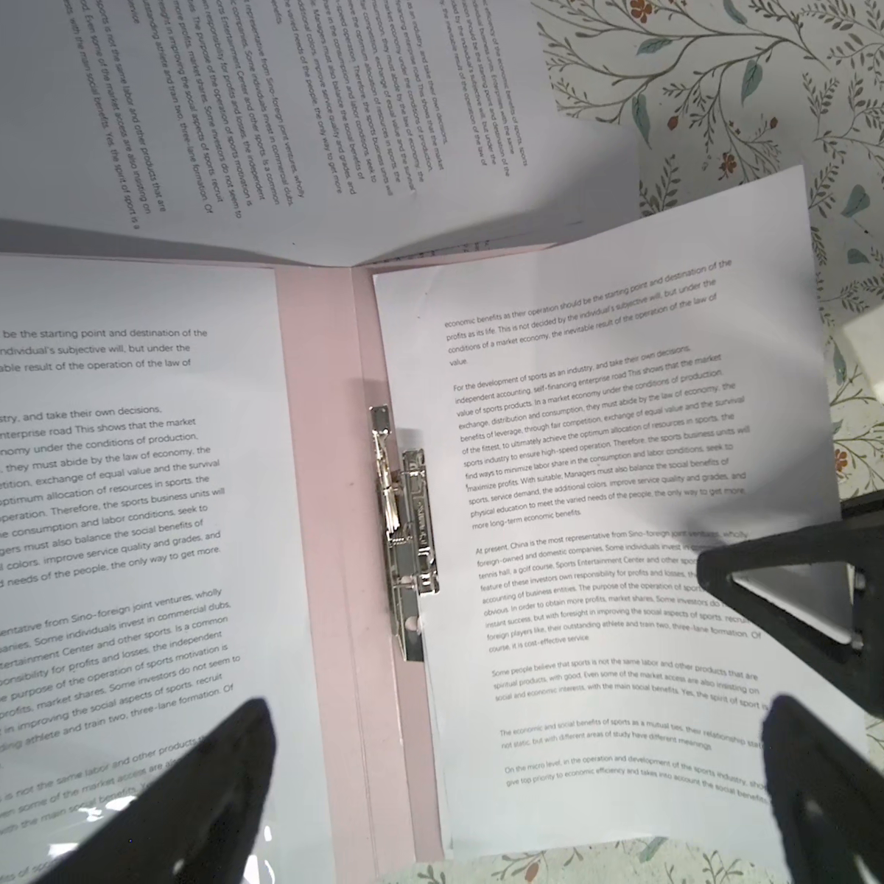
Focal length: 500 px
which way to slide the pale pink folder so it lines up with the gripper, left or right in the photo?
Right.
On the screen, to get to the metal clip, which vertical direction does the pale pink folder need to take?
Up.
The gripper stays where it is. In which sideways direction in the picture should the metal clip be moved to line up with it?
Right.
